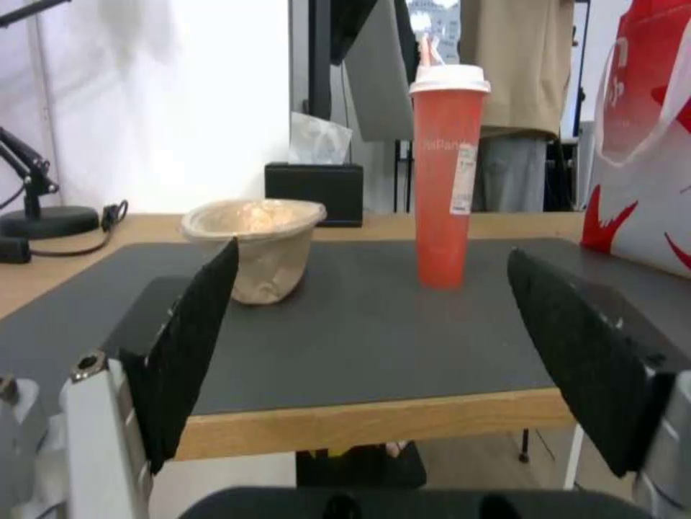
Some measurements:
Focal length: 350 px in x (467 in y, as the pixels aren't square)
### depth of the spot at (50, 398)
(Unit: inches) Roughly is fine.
Approx. 9 in

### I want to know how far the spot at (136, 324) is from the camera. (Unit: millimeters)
Approx. 84 mm

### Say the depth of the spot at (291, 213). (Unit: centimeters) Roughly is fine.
Approx. 47 cm

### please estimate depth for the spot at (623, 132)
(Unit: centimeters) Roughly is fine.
Approx. 48 cm

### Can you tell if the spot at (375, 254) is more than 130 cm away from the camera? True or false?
False

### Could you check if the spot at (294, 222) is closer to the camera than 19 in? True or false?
True

